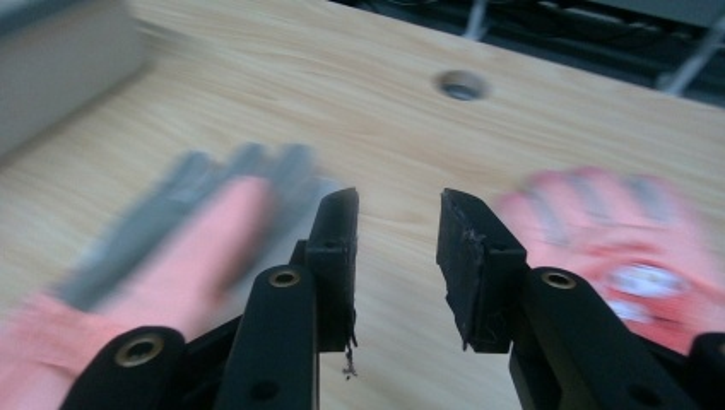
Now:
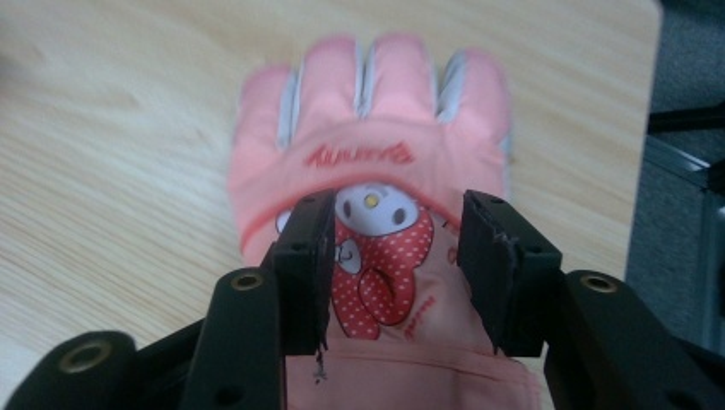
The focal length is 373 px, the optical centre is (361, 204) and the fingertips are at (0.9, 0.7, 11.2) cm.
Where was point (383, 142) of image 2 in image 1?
[632, 239]
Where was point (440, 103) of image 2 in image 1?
[650, 214]
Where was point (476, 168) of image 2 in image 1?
[693, 253]
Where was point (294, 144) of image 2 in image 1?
[568, 242]
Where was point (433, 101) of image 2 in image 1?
[645, 213]
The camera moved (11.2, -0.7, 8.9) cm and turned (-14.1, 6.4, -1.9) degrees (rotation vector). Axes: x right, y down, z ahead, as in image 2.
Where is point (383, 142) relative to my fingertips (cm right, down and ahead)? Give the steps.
Match in image 1: (632, 239)
Lens distortion: small
Corrected for the turn = (632, 239) rotated by (14.1, -6.4, 1.9) degrees = (574, 155)
Parallax in x = 574 - 383 = 191 px
Pixels from centre = 574 - 361 = 213 px
Depth = (focal length * move right - pixels from centre * move ahead) / parallax = (373 * 11.2 - 213 * 8.9) / 191 = (4177.6 - 1895.7) / 191 = 2281.9 / 191 = 11.9 cm
Right of the camera = (x - centre x) * depth / focal length = (383 - 361) * 11.9 / 373 = 0.7 cm
Down from the camera = (y - centre y) * depth / focal length = (142 - 204) * 11.9 / 373 = -2.0 cm
Offset = (right, down, depth) - fingertips = (0.7, -2.0, 11.9) - (0.9, 0.7, 11.2) = (-0.2, -2.7, 0.7) cm
Between the fingers? no
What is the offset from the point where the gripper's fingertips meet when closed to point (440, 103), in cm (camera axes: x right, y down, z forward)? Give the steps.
Match in image 1: (650, 214)
Lens distortion: small
Corrected for the turn = (650, 214) rotated by (14.1, -6.4, 1.9) degrees = (594, 132)
Parallax in x = 594 - 440 = 154 px
Pixels from centre = 594 - 361 = 233 px
Depth = (focal length * move right - pixels from centre * move ahead) / parallax = (373 * 11.2 - 233 * 8.9) / 154 = (4177.6 - 2073.7) / 154 = 2103.9 / 154 = 13.7 cm
Right of the camera = (x - centre x) * depth / focal length = (440 - 361) * 13.7 / 373 = 2.9 cm
Down from the camera = (y - centre y) * depth / focal length = (103 - 204) * 13.7 / 373 = -3.7 cm
Offset = (right, down, depth) - fingertips = (2.9, -3.7, 13.7) - (0.9, 0.7, 11.2) = (2.0, -4.4, 2.5) cm
Between the fingers? no
